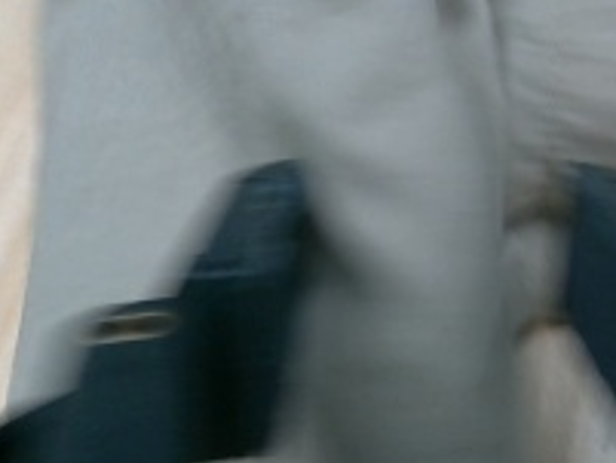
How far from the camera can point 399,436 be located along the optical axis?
0.117m

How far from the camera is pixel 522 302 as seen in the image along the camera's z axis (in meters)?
0.143

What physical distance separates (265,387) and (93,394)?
0.021 m

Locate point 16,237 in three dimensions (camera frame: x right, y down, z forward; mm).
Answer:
(-88, 2, 214)

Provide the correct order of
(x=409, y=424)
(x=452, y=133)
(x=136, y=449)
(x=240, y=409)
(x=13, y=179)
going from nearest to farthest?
(x=136, y=449)
(x=240, y=409)
(x=409, y=424)
(x=452, y=133)
(x=13, y=179)

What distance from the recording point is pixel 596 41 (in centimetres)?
15.3

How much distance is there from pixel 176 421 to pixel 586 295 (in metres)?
0.059

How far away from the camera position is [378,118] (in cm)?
14.5

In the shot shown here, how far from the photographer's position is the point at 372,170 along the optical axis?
5.38 inches

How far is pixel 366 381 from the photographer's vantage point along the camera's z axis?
0.120 m

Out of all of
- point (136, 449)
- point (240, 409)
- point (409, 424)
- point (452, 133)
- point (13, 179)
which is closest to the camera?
point (136, 449)

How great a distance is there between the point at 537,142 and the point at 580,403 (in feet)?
0.204

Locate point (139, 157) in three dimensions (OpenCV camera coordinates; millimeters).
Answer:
(-44, -20, 183)

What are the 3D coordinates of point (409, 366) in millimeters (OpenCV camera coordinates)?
(19, 24, 119)

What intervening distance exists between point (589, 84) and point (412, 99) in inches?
1.77

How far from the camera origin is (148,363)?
6.8cm

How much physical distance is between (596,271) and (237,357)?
4.9 cm

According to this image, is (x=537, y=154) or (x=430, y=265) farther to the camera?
(x=537, y=154)

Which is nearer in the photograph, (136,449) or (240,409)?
(136,449)

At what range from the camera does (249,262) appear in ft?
0.260

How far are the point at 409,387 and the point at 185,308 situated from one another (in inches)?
2.21

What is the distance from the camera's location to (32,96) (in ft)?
0.821
